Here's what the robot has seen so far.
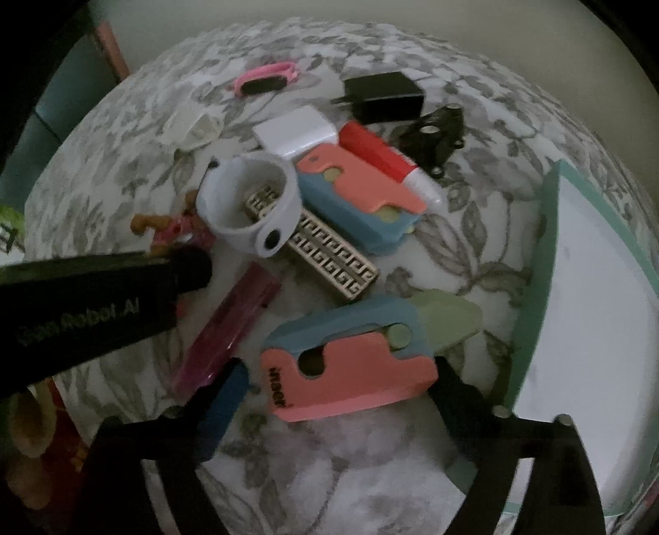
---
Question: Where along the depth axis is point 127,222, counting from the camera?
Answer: 14.8 centimetres

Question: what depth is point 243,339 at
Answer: 12.0 centimetres

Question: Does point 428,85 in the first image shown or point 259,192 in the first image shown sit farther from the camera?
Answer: Point 428,85 in the first image shown

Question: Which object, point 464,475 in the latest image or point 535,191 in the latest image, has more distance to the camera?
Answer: Point 535,191 in the latest image

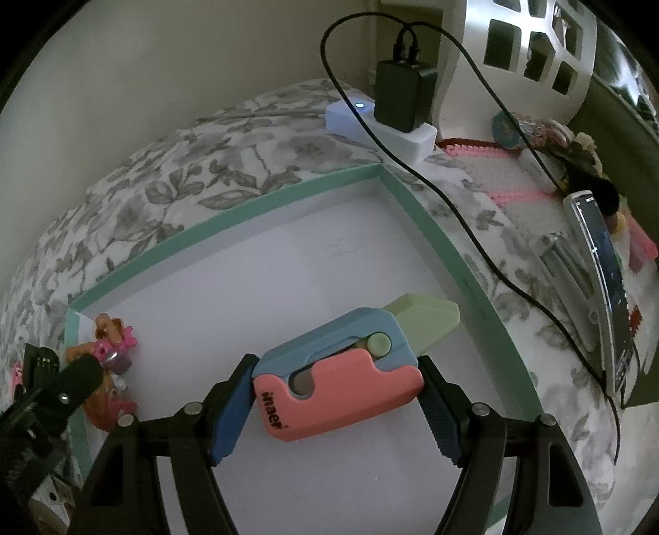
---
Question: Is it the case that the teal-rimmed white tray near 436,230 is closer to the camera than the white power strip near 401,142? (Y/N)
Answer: Y

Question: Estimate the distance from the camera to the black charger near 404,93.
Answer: 15.8 centimetres

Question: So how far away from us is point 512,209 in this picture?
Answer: 20.2 centimetres

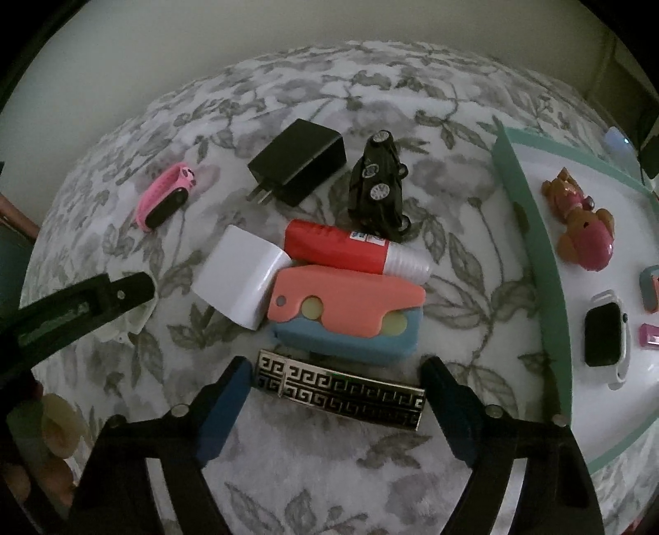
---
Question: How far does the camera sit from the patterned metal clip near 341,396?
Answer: 10.5 centimetres

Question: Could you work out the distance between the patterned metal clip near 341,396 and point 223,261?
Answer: 8.8 centimetres

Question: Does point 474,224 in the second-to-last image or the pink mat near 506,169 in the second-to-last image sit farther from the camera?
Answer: The pink mat near 506,169 in the second-to-last image

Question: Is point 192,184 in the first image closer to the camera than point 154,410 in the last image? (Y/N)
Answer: N

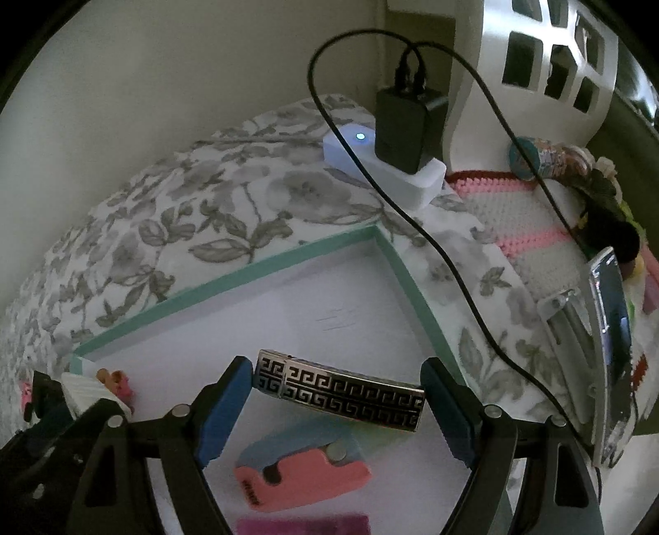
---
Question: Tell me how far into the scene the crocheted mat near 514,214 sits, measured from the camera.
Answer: 21.0 centimetres

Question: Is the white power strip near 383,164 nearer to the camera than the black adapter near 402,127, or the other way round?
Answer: The black adapter

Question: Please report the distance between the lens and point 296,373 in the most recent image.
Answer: 11.1 centimetres

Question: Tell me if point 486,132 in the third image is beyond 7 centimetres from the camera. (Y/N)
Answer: Y

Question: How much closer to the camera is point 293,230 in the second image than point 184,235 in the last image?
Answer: 3.5 centimetres

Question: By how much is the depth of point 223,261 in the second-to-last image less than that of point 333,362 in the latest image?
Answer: 2.8 centimetres

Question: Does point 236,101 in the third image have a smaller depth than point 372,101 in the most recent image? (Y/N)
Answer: Y

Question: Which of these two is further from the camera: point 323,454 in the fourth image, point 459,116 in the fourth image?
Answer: Point 459,116 in the fourth image

